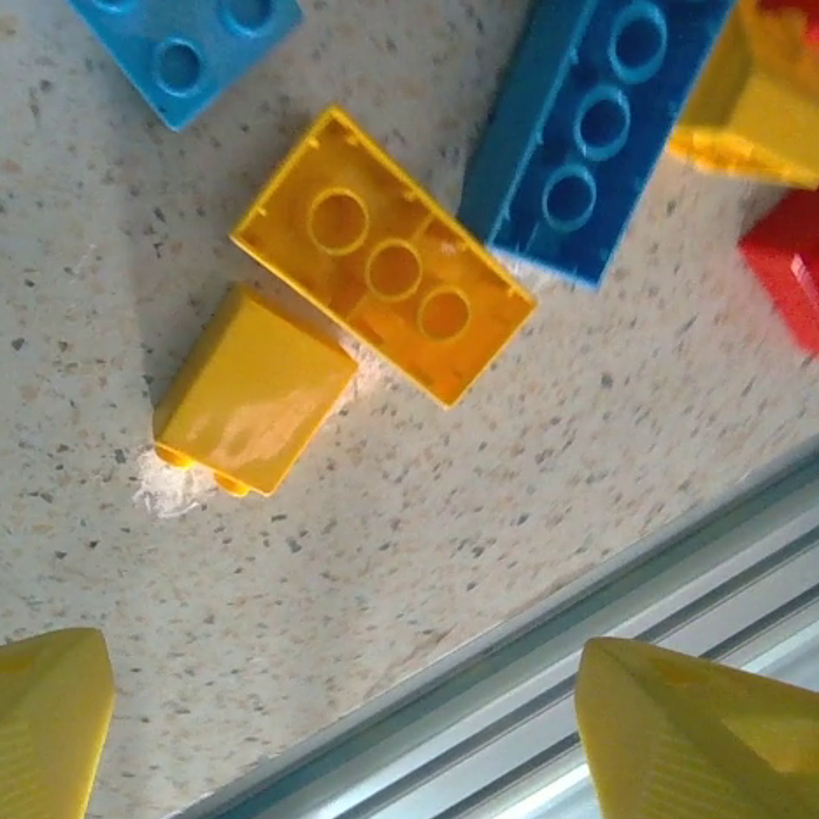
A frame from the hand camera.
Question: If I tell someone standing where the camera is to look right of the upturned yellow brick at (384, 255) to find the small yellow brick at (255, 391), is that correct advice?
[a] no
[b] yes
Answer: a

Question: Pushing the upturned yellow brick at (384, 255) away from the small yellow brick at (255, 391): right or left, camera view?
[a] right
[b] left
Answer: a

